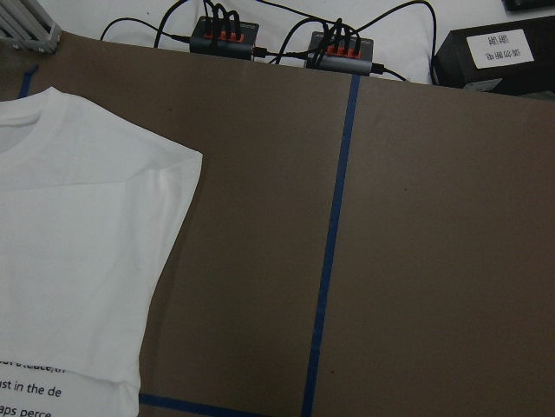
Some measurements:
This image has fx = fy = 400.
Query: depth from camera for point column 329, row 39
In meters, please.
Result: 0.543 metres
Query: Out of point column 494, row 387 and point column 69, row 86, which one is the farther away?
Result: Point column 69, row 86
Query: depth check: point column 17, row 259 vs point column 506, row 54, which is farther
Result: Point column 506, row 54
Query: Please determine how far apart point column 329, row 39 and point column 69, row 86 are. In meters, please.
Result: 0.339 metres
